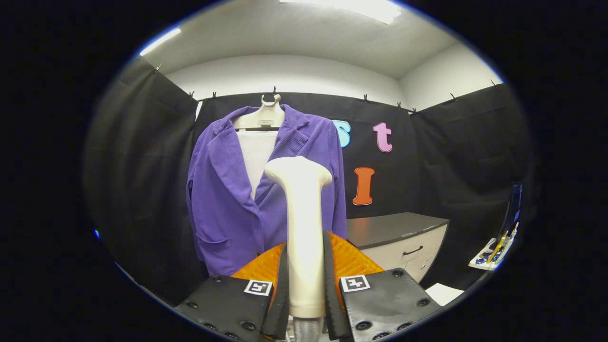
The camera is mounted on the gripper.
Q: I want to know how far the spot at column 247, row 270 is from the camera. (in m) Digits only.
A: 0.079
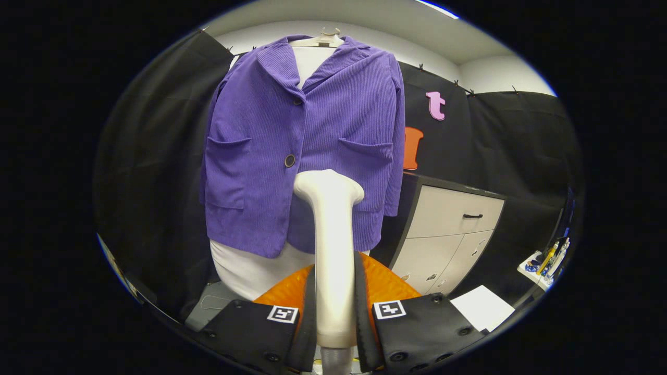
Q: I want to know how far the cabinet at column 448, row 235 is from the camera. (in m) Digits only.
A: 0.439
